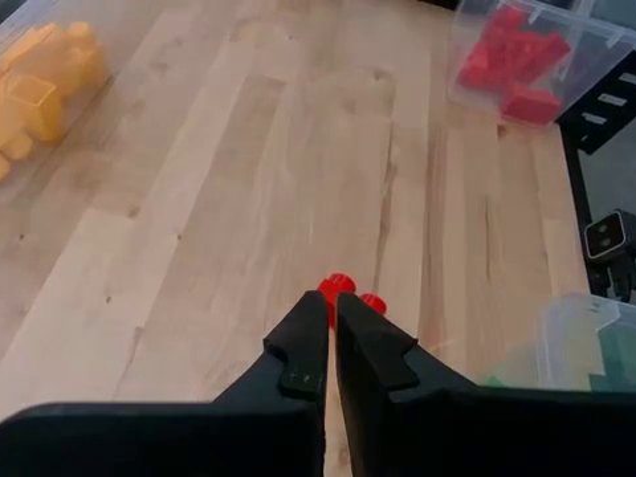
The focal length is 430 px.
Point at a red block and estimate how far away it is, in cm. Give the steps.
Position in the image: (530, 106)
Endpoints: (505, 98), (557, 113)
Size in pixels = √((557 − 505)² + (113 − 98)²) = 54 px
Actual size ≈ 7.4 cm
Distance from the camera = focal length × actual size / size in pixels = 430 × 7.4 / 54 = 58.9 cm
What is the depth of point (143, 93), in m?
0.498
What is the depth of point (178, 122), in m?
0.483
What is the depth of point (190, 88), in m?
0.513
